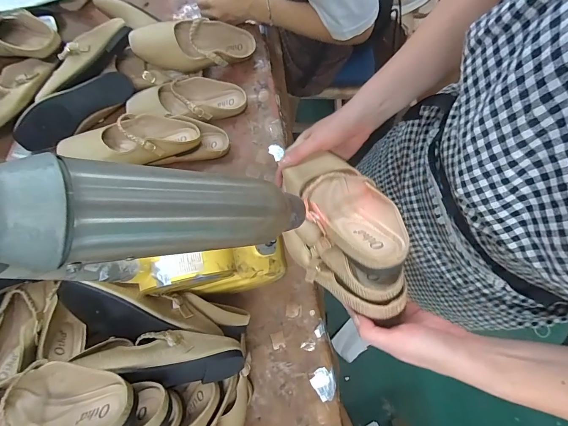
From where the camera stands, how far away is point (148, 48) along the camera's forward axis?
1.835 feet

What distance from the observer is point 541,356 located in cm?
28.8

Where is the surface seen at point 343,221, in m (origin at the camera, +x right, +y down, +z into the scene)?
(0.068, 0.010, 0.368)

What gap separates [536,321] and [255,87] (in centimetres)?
61.4

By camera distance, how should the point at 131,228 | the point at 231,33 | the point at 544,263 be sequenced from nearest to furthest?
the point at 131,228 < the point at 544,263 < the point at 231,33

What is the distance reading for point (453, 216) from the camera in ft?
1.278

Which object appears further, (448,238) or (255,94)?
(255,94)

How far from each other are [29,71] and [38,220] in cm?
65.8

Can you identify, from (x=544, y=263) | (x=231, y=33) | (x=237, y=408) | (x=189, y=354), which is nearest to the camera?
(x=544, y=263)

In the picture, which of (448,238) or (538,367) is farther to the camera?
(448,238)

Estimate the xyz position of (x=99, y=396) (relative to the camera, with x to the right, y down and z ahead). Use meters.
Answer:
(-0.200, 0.199, 0.346)

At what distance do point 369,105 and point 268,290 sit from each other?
0.346 meters

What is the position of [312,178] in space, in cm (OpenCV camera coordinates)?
(3.6, -4.3, 40.7)

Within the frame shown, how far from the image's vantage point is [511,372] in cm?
28.5

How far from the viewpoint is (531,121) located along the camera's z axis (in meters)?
0.208

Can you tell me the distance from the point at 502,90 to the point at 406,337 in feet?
0.730

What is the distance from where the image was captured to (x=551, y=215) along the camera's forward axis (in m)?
0.223

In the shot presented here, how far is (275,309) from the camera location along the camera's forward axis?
56.5 cm

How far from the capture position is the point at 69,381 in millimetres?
362

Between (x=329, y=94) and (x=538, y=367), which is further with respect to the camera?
(x=329, y=94)

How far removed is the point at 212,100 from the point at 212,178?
0.467 metres

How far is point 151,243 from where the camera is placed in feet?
0.603

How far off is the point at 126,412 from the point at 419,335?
0.299m
